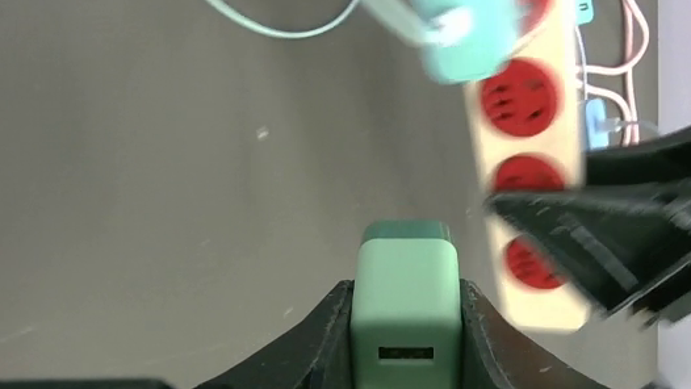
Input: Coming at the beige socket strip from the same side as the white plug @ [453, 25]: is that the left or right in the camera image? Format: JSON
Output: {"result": "left"}
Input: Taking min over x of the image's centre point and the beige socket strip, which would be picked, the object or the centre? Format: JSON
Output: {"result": "the centre"}
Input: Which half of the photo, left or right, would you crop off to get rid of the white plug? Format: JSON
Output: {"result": "right"}
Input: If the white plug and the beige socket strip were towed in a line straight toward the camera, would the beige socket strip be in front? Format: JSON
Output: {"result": "no"}
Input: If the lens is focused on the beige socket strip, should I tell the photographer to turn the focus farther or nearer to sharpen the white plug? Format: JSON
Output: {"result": "nearer"}
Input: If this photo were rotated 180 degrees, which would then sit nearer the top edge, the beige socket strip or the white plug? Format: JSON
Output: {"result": "the beige socket strip"}
